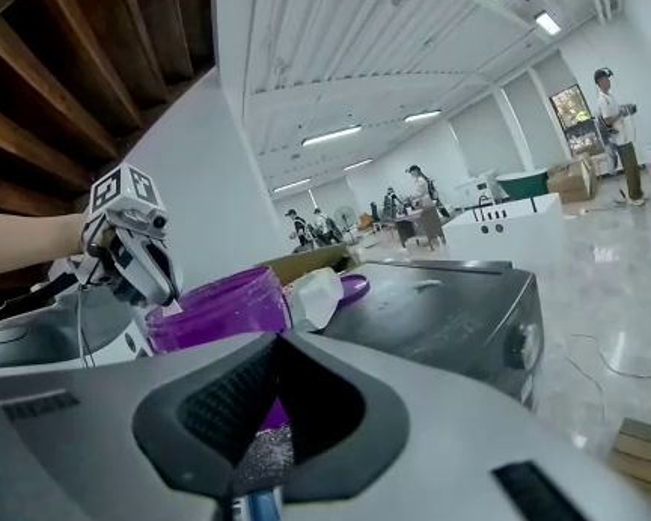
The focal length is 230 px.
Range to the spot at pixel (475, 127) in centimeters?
390.4 cm
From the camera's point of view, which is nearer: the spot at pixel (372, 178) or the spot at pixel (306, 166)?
The spot at pixel (306, 166)
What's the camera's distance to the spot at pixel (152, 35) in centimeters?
66.2 cm
